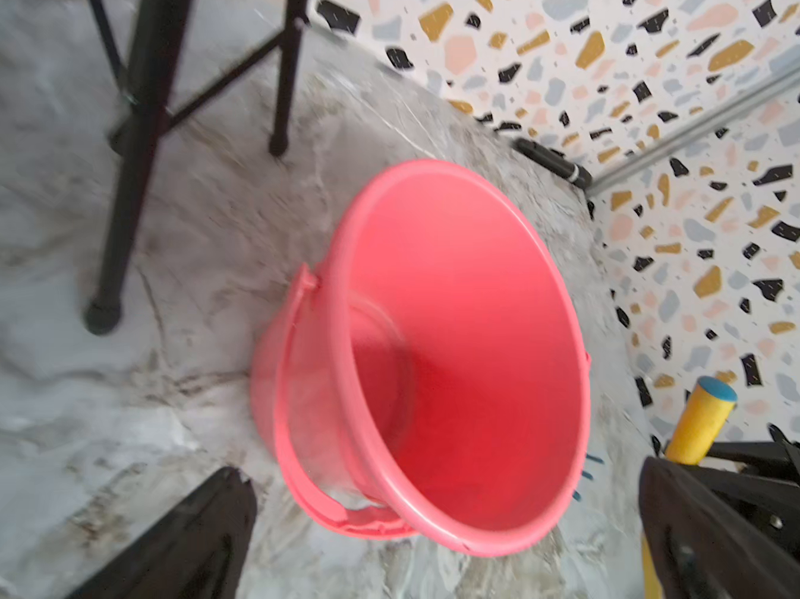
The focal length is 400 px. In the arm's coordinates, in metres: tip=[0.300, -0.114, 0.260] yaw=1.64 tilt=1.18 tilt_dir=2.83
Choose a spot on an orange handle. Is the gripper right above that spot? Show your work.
Orange handle: at (312, 498)
Where the gripper would land: (189, 512)
Error right in the image ≈ 0.034 m
Error up in the image ≈ 0.004 m
Image right, in the arm's axes = (cos(yaw), sin(yaw)) = (cos(1.64), sin(1.64)) = (-0.069, 0.998)
Image up, in the arm's axes = (-sin(yaw), cos(yaw)) = (-0.998, -0.069)
Move = error right × image right + error up × image up = 0.034 × (-0.069, 0.998) + 0.004 × (-0.998, -0.069) = (-0.006, 0.034) m
New position = tip + move = (0.300, -0.114) + (-0.006, 0.034) = (0.294, -0.080) m
Distance to move = √((-0.006)² + 0.034²) = 0.035 m
Lined up (within 0.02 m)? 0.035 ≥ 0.02, so no
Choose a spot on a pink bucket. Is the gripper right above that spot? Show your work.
Pink bucket: at (419, 367)
Where the gripper would land: (189, 512)
Error right in the image ≈ 0.162 m
Error up in the image ≈ 0.115 m
Image right, in the arm's axes = (cos(yaw), sin(yaw)) = (cos(1.64), sin(1.64)) = (-0.069, 0.998)
Image up, in the arm's axes = (-sin(yaw), cos(yaw)) = (-0.998, -0.069)
Move = error right × image right + error up × image up = 0.162 × (-0.069, 0.998) + 0.115 × (-0.998, -0.069) = (-0.126, 0.154) m
New position = tip + move = (0.300, -0.114) + (-0.126, 0.154) = (0.174, 0.040) m
Distance to move = √((-0.126)² + 0.154²) = 0.199 m
Lined up (within 0.02 m)? 0.199 ≥ 0.02, so no
